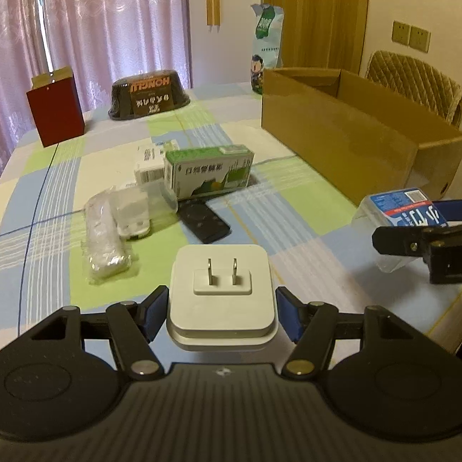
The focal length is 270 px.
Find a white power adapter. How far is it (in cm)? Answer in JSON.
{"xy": [222, 305], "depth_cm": 12.7}
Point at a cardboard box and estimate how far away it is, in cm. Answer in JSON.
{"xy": [364, 137], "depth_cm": 28.3}
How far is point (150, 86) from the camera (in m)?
0.54
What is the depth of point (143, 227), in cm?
30.4
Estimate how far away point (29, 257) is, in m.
0.28
